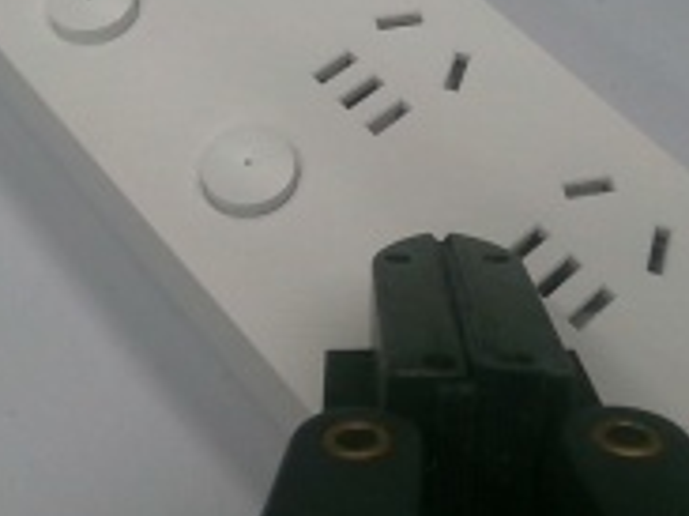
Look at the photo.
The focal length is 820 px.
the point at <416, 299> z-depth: 8 centimetres
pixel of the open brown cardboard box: Not visible
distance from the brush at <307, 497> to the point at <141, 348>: Not in frame
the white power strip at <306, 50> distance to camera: 13 centimetres
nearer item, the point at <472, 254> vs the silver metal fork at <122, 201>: No silver metal fork visible
